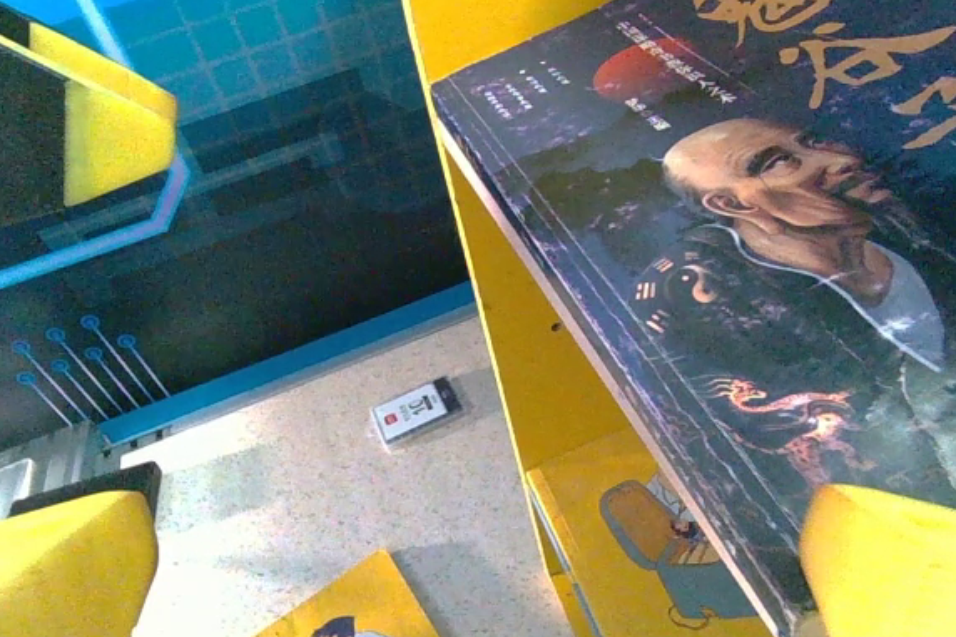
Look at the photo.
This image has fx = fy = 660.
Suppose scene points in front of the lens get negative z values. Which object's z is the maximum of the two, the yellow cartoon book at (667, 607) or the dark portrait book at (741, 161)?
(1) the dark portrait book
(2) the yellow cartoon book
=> 1
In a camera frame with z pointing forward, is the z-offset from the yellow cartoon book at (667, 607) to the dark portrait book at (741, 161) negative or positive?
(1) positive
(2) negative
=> 2
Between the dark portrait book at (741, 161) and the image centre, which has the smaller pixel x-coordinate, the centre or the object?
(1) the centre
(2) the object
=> 1
